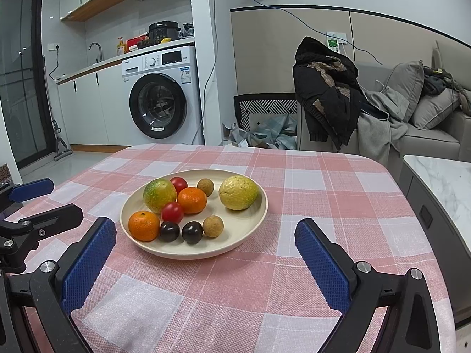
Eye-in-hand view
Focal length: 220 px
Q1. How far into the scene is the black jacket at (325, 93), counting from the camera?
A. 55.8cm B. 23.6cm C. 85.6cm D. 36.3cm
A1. C. 85.6cm

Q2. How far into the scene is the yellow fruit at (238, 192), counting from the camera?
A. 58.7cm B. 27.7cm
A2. B. 27.7cm

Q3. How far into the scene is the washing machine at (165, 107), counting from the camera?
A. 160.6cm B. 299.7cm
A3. A. 160.6cm

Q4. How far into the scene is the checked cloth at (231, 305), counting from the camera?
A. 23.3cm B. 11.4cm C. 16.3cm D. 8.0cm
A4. C. 16.3cm

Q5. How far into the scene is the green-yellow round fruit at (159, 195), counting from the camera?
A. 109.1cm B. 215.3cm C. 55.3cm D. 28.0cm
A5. D. 28.0cm

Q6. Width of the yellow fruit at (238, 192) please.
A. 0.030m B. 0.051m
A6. B. 0.051m

